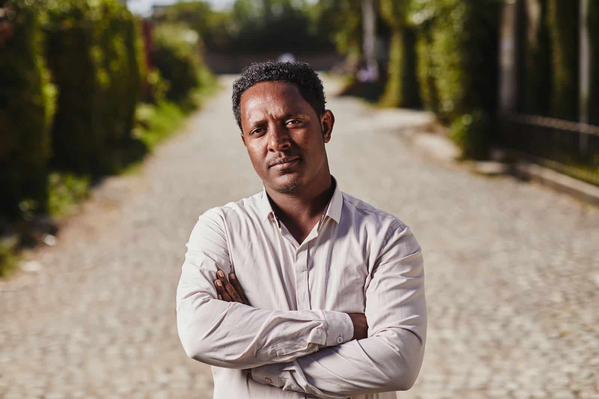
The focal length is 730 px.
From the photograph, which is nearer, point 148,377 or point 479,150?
point 148,377

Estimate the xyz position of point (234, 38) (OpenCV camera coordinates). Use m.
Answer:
(-6.10, -15.21, 68.94)

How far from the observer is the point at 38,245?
26.9ft

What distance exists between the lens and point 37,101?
29.1 feet

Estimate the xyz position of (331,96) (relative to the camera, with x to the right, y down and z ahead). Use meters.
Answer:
(1.37, -4.42, 31.19)

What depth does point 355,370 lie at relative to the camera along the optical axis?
2.16 meters

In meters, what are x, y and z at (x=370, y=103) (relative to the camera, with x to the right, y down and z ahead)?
(2.59, -3.51, 26.61)

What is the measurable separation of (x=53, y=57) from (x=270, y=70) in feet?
33.7

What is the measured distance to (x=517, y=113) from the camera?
42.7 ft

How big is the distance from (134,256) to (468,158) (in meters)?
7.41

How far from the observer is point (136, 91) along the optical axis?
1669 cm

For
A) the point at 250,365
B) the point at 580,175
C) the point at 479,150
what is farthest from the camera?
the point at 479,150

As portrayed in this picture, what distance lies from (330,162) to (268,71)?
11980 mm

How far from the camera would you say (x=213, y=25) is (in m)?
72.5

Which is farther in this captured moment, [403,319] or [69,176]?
[69,176]

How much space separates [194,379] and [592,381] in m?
2.46

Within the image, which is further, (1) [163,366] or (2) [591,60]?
(2) [591,60]

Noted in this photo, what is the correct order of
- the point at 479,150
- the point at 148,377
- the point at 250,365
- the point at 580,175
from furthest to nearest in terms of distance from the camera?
the point at 479,150
the point at 580,175
the point at 148,377
the point at 250,365

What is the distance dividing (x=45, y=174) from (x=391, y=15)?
1527cm

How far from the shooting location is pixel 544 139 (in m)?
11.4

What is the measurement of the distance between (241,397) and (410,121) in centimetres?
1834

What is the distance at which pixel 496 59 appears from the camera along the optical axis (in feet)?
43.6

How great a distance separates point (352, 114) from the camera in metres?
23.2
